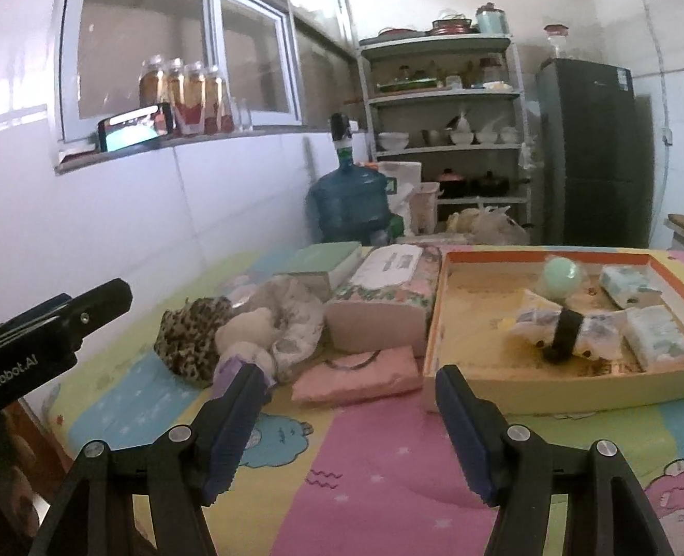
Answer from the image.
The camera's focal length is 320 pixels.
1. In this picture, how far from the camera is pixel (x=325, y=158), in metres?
About 1.242 metres
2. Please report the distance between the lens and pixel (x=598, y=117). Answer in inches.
About 46.6 inches
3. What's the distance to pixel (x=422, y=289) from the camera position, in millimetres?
About 257 millimetres
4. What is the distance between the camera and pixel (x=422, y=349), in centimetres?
About 24.7 centimetres
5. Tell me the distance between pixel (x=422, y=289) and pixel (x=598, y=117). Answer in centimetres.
About 188.9 centimetres
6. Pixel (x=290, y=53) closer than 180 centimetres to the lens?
Yep
